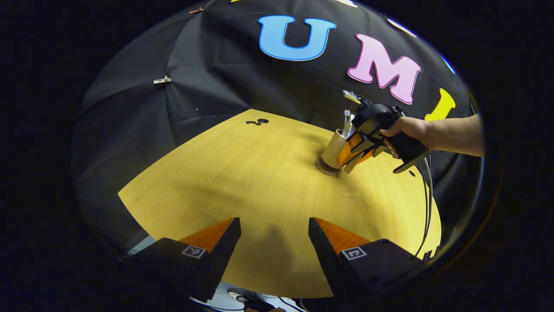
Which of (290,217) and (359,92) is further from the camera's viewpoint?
(359,92)

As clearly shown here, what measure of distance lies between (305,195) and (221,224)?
0.215m

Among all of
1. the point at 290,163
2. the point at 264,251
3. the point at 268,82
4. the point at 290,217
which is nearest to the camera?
the point at 264,251

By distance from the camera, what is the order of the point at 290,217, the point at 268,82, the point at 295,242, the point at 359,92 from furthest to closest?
the point at 268,82 > the point at 359,92 > the point at 290,217 > the point at 295,242

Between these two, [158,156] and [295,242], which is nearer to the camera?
[295,242]

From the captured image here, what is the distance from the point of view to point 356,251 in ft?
0.205

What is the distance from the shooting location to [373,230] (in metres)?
0.224

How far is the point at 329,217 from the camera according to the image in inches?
10.04

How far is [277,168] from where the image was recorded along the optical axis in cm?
36.0

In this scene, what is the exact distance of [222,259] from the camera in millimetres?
75

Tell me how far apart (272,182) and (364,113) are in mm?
259

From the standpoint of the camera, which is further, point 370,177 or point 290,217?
point 370,177

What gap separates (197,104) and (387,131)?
0.779m

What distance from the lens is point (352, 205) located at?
0.293 metres

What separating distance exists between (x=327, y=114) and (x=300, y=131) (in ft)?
0.587

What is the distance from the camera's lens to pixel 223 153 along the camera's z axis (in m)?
0.373

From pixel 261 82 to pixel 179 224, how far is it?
0.687m

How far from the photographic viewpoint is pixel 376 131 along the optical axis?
0.223 metres

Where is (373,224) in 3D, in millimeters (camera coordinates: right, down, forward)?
(239, 182, 243)

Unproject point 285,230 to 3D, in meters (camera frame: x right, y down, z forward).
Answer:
(0.017, 0.145, 0.217)

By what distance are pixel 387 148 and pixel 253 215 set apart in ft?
2.575

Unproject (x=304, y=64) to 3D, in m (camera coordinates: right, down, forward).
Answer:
(0.120, -0.451, 0.449)

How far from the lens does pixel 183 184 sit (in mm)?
253
